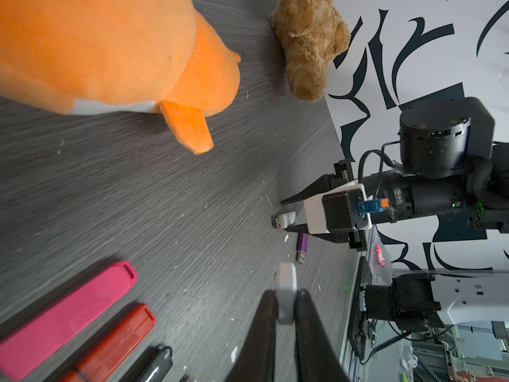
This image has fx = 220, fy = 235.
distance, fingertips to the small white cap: 0.5 inches
